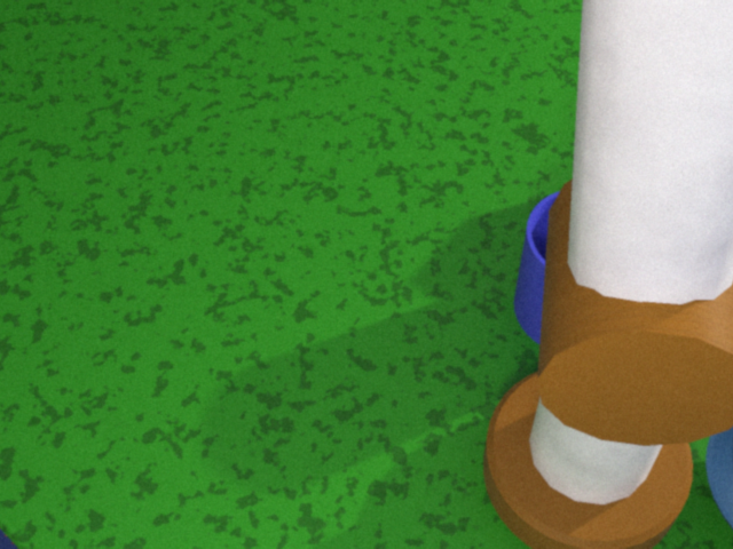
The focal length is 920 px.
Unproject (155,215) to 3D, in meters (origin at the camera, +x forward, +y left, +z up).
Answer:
(0.739, 0.167, 0.047)

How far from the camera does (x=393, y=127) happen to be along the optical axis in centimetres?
79.7

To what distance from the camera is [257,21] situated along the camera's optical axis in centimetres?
89.1

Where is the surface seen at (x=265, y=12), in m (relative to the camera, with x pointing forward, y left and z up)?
(0.900, 0.098, 0.255)

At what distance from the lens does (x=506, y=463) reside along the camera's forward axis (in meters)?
0.560

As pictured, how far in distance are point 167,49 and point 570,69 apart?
0.373 metres

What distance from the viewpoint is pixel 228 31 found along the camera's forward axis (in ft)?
2.894

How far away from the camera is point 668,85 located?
29.9cm

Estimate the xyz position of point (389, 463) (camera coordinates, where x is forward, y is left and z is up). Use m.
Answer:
(0.601, -0.015, -0.123)

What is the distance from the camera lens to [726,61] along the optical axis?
0.945 ft

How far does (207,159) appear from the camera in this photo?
2.547ft

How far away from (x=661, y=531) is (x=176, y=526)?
29.4 cm

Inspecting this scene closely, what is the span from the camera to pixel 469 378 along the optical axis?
639 mm

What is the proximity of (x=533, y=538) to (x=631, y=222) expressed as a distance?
262 millimetres

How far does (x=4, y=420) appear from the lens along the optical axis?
627 mm
